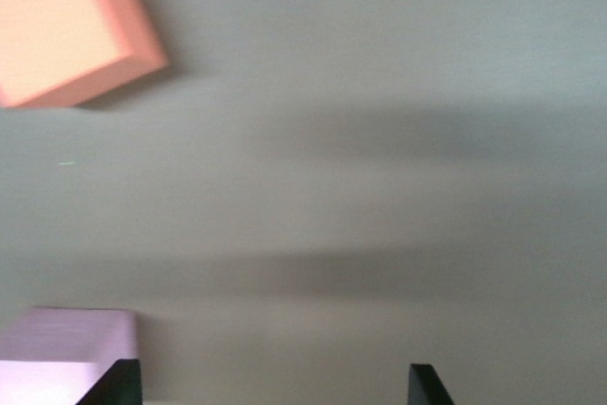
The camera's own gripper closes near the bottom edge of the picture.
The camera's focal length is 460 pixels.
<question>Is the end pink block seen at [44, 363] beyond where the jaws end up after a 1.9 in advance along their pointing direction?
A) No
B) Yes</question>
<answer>B</answer>
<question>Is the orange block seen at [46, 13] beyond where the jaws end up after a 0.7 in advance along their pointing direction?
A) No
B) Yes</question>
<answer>B</answer>
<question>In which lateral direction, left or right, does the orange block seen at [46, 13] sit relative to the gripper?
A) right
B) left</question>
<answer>B</answer>
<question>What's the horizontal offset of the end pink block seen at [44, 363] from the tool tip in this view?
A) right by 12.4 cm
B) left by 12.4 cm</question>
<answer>B</answer>
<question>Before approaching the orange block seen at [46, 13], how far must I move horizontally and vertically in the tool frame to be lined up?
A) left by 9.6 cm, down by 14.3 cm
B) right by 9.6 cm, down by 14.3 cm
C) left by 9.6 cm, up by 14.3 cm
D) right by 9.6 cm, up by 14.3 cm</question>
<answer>C</answer>
